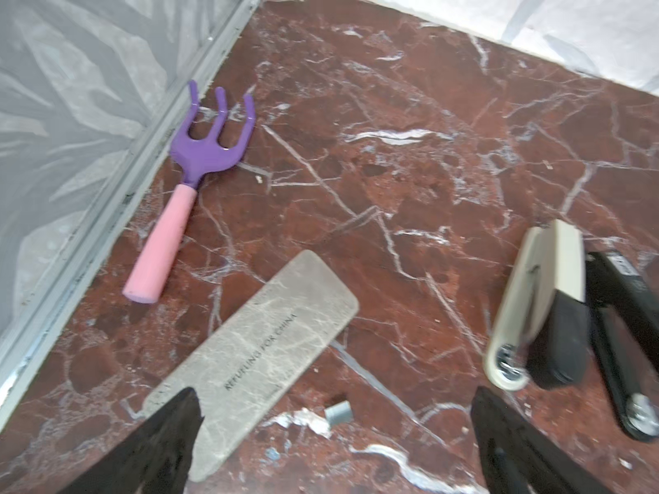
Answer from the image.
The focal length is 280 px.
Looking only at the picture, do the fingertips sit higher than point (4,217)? No.
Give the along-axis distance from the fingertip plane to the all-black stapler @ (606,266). Along where the gripper points, the separation between its tips and the all-black stapler @ (606,266) is 15.1cm.
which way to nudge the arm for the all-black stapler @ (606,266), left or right Measured against the claw, the all-black stapler @ (606,266) lies right.
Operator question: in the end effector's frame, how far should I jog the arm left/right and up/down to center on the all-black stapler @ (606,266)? The in-plane displacement from the gripper axis to the all-black stapler @ (606,266) amounts to 24.8cm to the right and 4.0cm down.
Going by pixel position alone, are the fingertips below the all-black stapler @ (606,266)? Yes.
